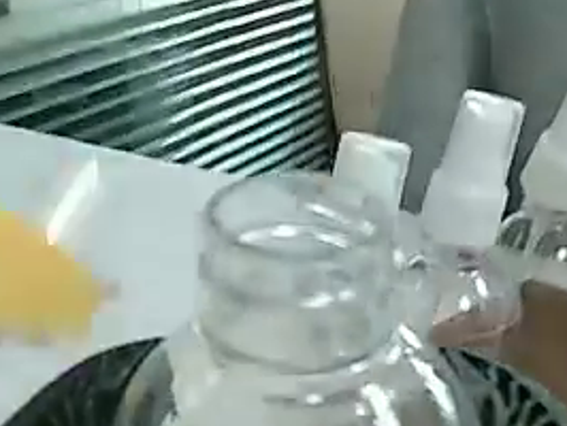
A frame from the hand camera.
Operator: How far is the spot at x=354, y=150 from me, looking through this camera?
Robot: 23.4 centimeters or so.
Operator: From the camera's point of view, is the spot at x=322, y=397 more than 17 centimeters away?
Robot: nope
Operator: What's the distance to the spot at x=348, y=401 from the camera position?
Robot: 10.1 centimeters.
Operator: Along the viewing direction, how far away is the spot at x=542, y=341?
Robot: 36.7 centimeters or so.
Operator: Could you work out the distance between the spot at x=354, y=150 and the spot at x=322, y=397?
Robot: The distance is about 13.9 centimeters.
